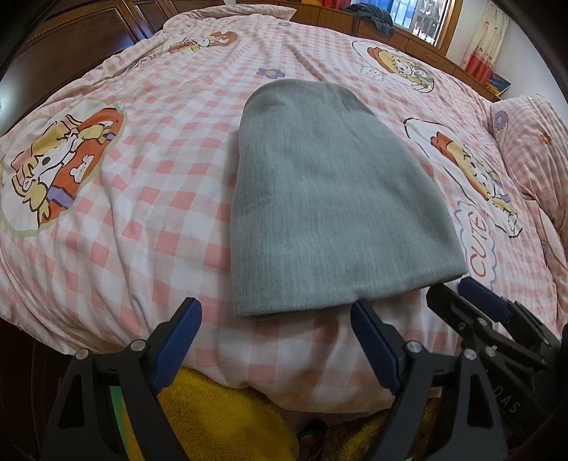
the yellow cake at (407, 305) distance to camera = no yellow cake in view
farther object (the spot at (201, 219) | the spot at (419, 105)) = the spot at (419, 105)
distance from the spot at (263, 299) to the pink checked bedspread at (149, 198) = 0.126 meters
